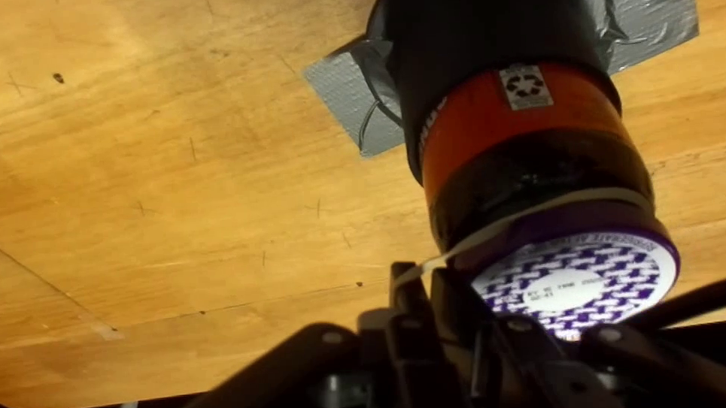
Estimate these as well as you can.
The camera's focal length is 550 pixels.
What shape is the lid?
The lid is round.
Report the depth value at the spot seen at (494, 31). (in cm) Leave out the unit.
19.9
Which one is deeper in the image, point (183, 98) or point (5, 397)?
point (5, 397)
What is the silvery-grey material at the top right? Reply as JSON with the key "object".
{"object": "duct tape"}
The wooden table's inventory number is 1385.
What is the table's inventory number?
It is 1385
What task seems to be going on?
Gripping or opening a jar
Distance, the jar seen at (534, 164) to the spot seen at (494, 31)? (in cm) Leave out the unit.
6.2
